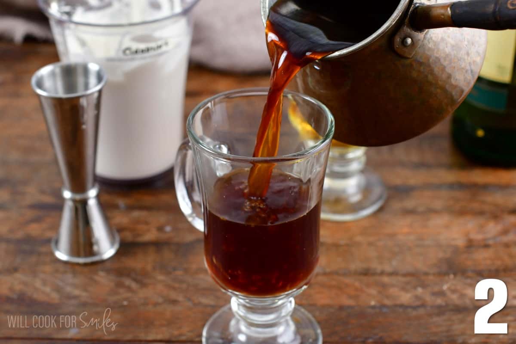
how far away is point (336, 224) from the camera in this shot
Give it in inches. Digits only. 24.7
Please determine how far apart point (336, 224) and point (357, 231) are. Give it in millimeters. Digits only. 15
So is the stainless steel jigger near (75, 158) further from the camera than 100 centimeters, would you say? No.
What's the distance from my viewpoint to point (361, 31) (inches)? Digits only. 20.5
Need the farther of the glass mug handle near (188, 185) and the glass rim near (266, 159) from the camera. glass mug handle
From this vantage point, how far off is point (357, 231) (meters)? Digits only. 0.619
